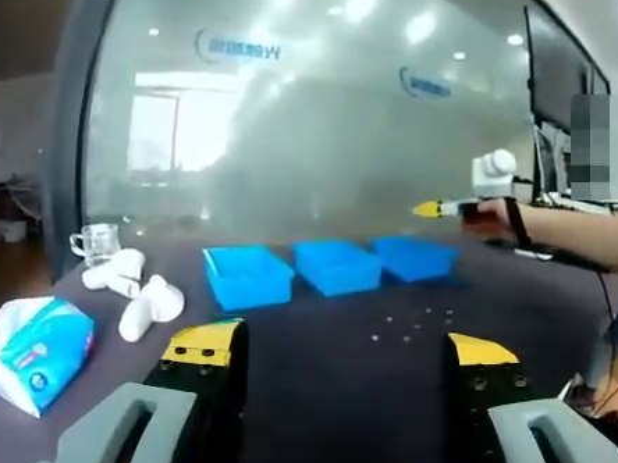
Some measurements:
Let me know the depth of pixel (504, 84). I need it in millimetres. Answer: 1023
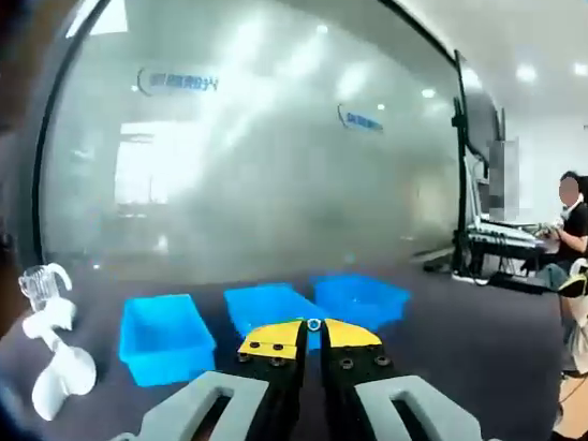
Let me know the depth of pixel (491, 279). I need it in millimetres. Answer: 454
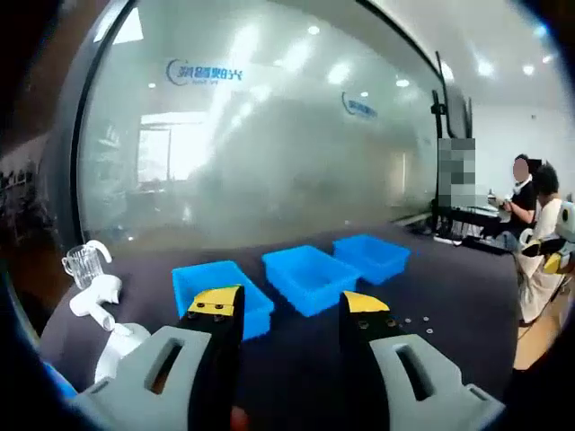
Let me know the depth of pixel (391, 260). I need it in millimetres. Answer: 339
